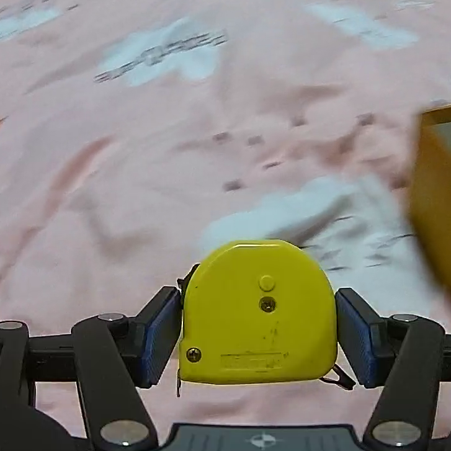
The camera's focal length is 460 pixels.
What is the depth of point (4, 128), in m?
0.441
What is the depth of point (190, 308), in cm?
14.0
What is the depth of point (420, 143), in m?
0.346
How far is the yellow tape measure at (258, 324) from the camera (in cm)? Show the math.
True span ≈ 4.5 cm
Edge pixels: (258, 241), (258, 382)
Span in the image = 382 - 241 = 141 px
Distance from the camera = focal length × true span / span in the image = 460 × 4.5 / 141 = 14.7 cm
